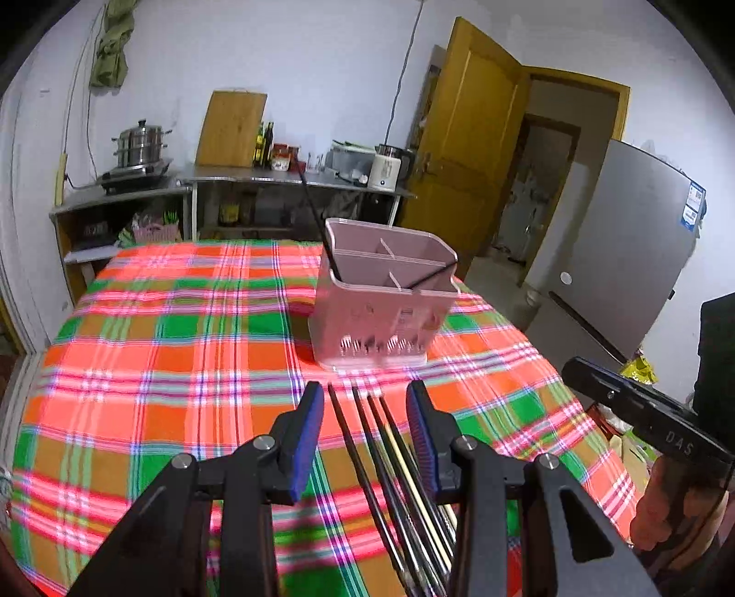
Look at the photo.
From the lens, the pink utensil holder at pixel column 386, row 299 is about 27.4 cm away.
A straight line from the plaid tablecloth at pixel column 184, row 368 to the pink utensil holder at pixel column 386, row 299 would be 22.4 cm long.
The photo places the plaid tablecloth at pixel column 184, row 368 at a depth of 25.2 cm.
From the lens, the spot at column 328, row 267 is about 27.7 cm away.
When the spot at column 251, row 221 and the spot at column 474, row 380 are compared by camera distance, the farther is the spot at column 251, row 221.
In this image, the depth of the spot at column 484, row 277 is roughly 275.0 cm.
